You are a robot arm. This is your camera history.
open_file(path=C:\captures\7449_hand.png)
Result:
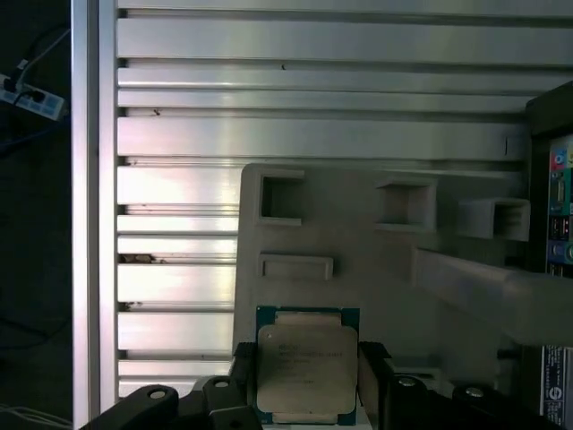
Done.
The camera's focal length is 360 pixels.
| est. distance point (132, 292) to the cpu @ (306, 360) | 19 cm |
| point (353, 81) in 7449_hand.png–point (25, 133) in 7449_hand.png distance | 117 cm |
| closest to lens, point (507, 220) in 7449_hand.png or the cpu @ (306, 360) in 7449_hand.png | the cpu @ (306, 360) in 7449_hand.png |
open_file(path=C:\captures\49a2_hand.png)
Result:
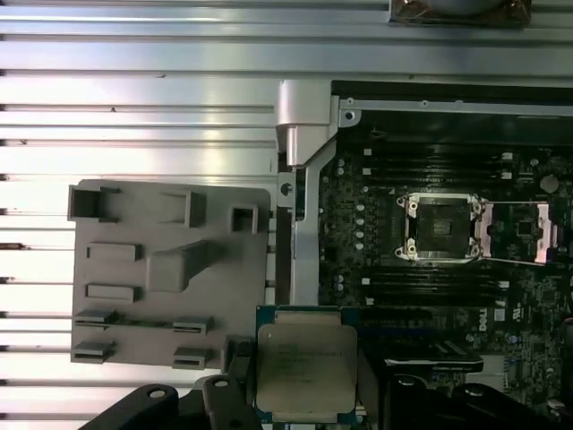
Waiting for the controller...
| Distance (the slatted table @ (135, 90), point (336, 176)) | 25 cm |
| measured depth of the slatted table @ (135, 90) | 40 cm |
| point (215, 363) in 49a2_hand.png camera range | 40 cm |
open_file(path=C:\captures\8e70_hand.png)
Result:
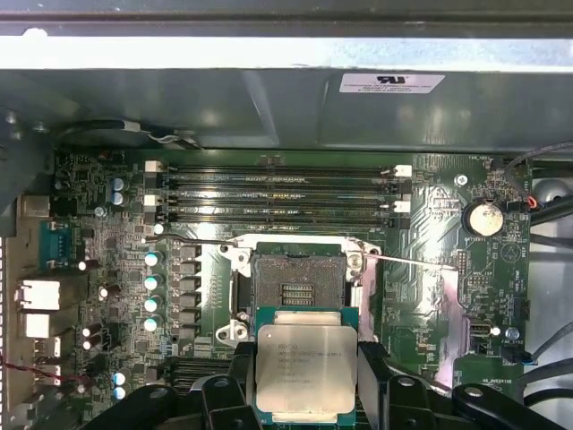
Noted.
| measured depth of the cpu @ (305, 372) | 15 cm |
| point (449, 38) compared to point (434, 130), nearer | point (449, 38) |
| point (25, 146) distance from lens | 17 cm |
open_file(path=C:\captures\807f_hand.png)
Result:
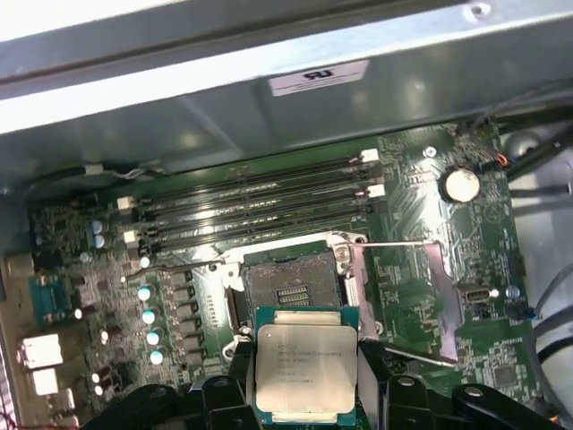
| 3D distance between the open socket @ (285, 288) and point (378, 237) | 7 cm |
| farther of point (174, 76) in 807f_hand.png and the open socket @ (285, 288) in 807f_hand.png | the open socket @ (285, 288) in 807f_hand.png |
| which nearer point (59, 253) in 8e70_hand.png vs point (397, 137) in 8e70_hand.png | point (397, 137) in 8e70_hand.png |
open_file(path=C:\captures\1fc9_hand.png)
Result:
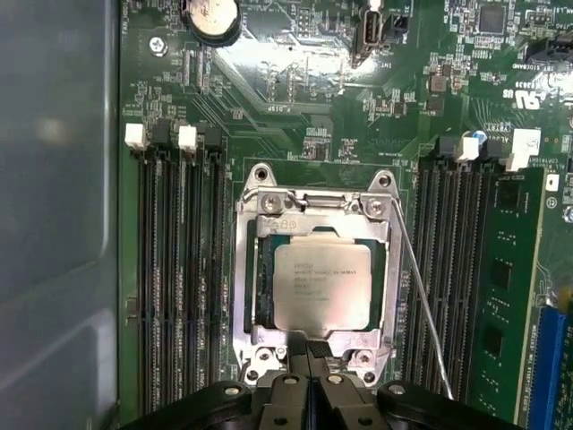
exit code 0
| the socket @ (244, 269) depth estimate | 16 cm |
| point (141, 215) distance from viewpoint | 16 cm |
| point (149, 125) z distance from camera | 16 cm |
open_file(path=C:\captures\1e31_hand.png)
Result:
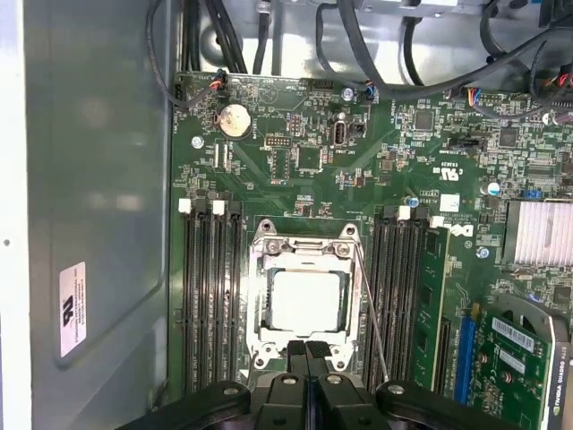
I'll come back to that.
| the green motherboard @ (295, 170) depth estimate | 23 cm |
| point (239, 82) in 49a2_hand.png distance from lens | 40 cm |
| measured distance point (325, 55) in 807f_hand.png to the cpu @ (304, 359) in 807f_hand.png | 12 cm |
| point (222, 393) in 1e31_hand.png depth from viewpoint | 10 cm |
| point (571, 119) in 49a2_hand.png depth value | 26 cm |
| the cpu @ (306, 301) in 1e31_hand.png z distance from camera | 23 cm |
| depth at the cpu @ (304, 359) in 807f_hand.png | 15 cm |
